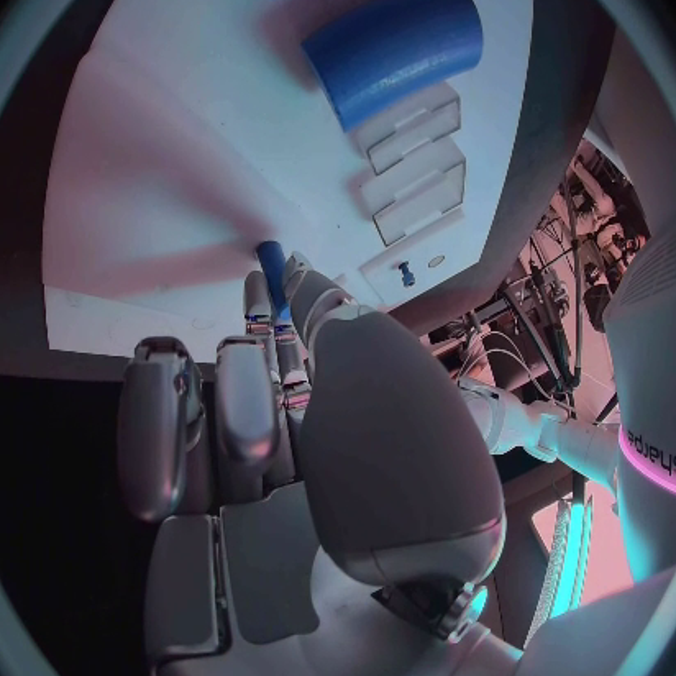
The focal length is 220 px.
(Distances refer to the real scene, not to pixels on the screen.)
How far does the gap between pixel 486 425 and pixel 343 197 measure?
1.218 feet

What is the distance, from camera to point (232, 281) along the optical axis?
162 mm

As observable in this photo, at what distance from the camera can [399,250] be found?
20.1 centimetres

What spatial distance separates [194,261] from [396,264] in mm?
182

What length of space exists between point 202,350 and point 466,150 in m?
0.298

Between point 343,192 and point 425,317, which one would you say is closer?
point 343,192

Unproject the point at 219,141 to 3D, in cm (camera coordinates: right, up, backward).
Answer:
(-5.2, 7.0, -7.6)

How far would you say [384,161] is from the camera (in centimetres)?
10.4

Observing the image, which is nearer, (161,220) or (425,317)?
(161,220)

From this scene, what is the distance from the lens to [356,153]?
0.108 meters

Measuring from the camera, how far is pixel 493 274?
1.341 feet

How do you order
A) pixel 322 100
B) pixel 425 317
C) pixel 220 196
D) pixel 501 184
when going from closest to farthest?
pixel 322 100 → pixel 220 196 → pixel 501 184 → pixel 425 317

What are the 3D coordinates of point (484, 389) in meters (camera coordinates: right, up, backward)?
(0.260, -0.071, -0.340)

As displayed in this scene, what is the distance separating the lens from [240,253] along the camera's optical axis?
0.141 m

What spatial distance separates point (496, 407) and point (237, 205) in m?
0.437

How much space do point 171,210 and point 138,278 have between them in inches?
2.24

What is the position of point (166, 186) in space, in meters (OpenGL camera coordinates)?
(-0.082, 0.060, -0.079)

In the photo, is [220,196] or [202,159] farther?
[220,196]

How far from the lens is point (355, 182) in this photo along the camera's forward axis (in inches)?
4.95

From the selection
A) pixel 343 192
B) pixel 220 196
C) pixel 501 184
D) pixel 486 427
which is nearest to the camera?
pixel 220 196

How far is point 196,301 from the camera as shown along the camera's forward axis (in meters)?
0.162

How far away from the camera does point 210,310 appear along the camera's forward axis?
0.596ft

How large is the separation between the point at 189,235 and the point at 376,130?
11.4cm
